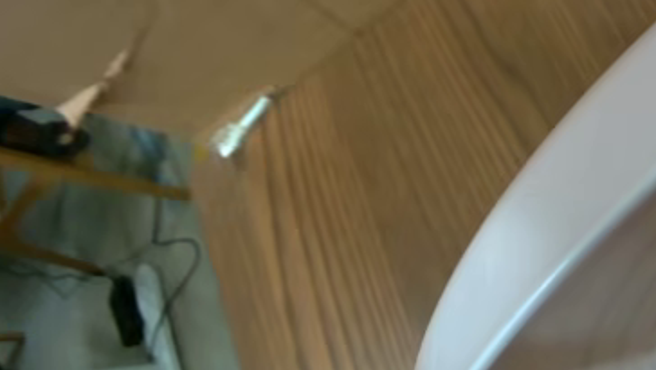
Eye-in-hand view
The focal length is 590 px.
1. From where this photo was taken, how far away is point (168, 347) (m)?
I'd estimate 1.746 metres.
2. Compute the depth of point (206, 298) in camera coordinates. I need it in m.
Its depth is about 1.701 metres.
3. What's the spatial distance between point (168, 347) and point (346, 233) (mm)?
It comes to 1514 millimetres.
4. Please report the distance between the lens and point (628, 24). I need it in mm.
Roughly 281 millimetres.
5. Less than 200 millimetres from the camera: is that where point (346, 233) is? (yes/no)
No.
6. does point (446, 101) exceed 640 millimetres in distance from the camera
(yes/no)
No.
